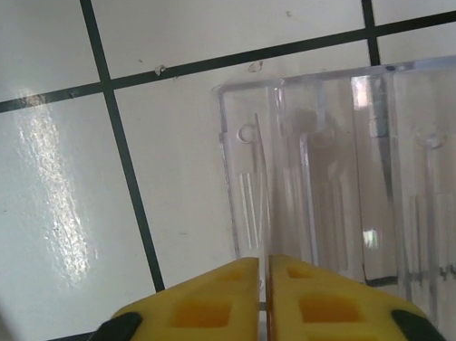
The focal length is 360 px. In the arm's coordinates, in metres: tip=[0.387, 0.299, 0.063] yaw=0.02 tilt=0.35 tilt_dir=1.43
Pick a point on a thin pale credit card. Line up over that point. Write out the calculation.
Thin pale credit card: at (262, 184)
Going straight down, the gripper lands at: (256, 215)
Offset right in the image ≈ 0.002 m
Offset up in the image ≈ 0.013 m
Image right, in the arm's axes = (cos(yaw), sin(yaw)) = (cos(0.02), sin(0.02)) = (1.000, 0.020)
Image up, in the arm's axes = (-sin(yaw), cos(yaw)) = (-0.020, 1.000)
Move = offset right × image right + offset up × image up = 0.002 × (1.000, 0.020) + 0.013 × (-0.020, 1.000) = (0.002, 0.013) m
Goal = tip + move = (0.387, 0.299) + (0.002, 0.013) = (0.389, 0.312) m
Length of the move = √(0.002² + 0.013²) = 0.013 m
Lined up already (within 0.02 m)? 0.013 < 0.02, so yes
